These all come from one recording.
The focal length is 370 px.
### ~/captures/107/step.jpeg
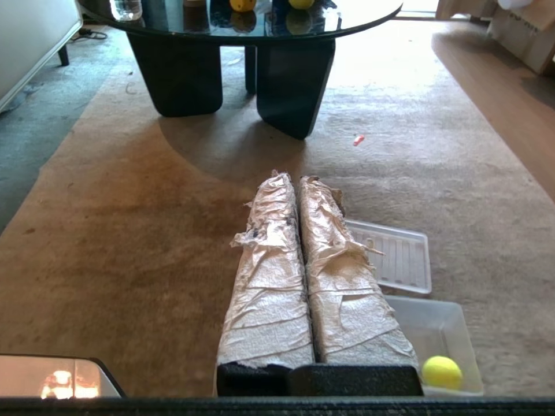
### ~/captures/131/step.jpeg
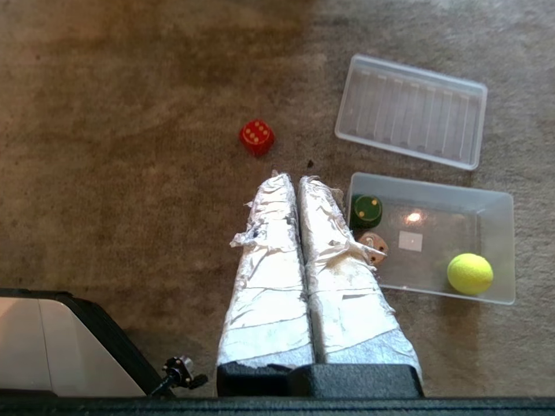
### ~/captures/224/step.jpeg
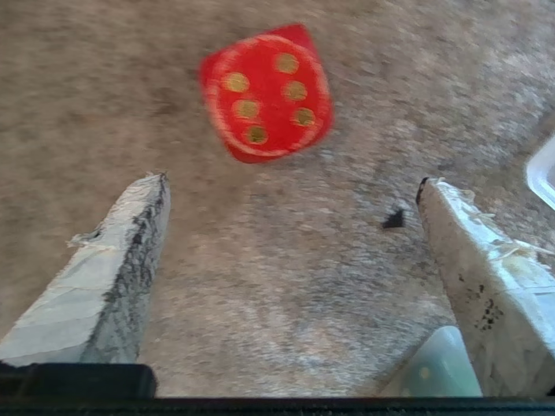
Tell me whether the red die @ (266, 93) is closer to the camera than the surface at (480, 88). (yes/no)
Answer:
yes
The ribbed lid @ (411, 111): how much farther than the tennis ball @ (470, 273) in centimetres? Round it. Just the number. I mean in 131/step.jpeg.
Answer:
13
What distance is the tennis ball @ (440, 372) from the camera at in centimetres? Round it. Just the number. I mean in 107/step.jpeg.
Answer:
68
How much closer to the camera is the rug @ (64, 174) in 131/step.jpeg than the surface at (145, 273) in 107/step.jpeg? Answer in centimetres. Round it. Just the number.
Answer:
19
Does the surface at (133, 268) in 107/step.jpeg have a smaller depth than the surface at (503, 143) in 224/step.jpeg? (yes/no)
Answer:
no
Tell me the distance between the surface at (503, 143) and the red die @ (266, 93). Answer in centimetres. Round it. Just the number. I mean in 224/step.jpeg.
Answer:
16
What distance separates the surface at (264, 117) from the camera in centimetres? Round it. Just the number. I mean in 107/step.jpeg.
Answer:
135
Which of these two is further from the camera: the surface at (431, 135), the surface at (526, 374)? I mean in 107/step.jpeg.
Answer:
surface at (431, 135)
